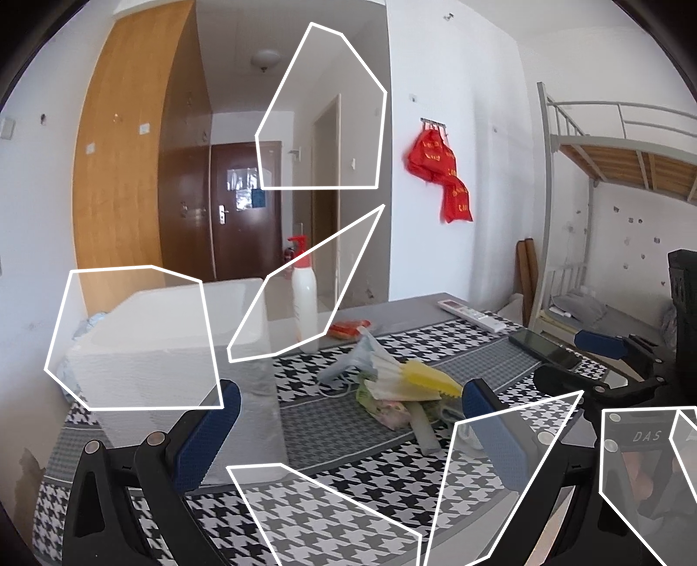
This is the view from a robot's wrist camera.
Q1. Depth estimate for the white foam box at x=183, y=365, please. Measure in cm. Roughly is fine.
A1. The depth is 15 cm.

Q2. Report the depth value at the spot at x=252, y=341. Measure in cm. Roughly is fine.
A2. Close to 16 cm.

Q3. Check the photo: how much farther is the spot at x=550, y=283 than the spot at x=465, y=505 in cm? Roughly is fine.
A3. The spot at x=550, y=283 is 114 cm farther back.

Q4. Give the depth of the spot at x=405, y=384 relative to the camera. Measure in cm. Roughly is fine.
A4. 30 cm or so.

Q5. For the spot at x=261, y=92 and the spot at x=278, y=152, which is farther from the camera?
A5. The spot at x=278, y=152 lies farther out.

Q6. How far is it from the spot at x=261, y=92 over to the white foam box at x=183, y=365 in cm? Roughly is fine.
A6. Roughly 358 cm in a straight line.

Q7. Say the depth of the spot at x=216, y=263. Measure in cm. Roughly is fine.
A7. Depth: 348 cm.

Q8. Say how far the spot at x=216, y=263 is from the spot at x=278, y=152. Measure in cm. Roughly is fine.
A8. Around 183 cm.

